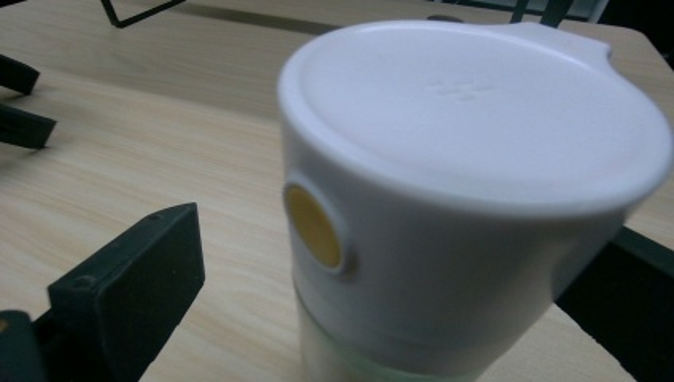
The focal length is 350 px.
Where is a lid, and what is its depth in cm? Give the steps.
Pixel: (479, 120)
Endpoints: (283, 112), (665, 123)
Size in pixels = sqrt((665 - 283)^2 + (123 - 112)^2) = 382 px
True size: about 6.0 cm
Distance = focal length * true size / size in pixels = 350 * 6.0 / 382 = 5.5 cm
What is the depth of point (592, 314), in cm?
7.5
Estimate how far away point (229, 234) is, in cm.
21.4
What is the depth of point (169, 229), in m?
0.074
